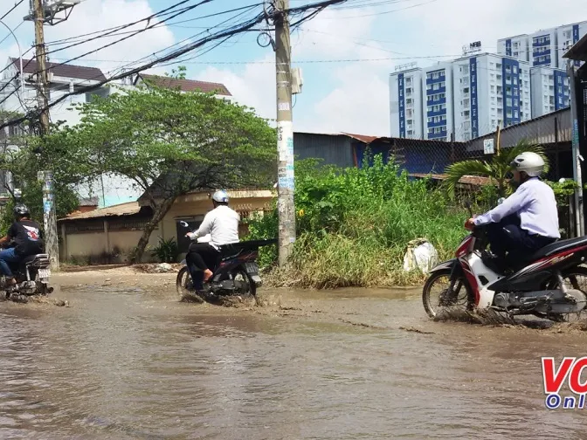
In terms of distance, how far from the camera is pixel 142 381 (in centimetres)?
551

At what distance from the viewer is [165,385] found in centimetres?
533

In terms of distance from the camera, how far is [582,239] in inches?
260

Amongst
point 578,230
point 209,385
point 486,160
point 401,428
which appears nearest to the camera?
point 401,428

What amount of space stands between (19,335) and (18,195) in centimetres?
1662

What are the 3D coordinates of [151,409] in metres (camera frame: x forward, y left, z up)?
(4.69, 0.87, -1.15)

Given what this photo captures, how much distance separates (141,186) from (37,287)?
10.4 metres

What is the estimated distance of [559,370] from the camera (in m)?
5.09

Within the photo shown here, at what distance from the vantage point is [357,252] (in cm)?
1234

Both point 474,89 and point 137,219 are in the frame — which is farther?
point 474,89

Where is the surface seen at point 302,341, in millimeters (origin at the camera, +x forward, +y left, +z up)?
(6967, -82, -1098)

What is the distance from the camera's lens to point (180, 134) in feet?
67.9

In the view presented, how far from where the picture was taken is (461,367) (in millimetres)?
5525

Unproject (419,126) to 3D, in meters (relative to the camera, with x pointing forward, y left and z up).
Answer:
(43.28, -7.03, 5.23)

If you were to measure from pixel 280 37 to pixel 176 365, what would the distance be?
859cm

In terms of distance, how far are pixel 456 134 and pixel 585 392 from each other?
1883cm

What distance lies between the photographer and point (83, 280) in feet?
55.8

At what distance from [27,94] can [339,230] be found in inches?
1323

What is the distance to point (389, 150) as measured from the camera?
24247 millimetres

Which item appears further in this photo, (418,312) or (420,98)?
(420,98)

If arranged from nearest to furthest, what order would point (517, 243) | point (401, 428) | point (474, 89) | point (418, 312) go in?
1. point (401, 428)
2. point (517, 243)
3. point (418, 312)
4. point (474, 89)

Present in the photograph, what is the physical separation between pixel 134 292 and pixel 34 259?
2117mm

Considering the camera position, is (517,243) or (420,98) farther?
(420,98)
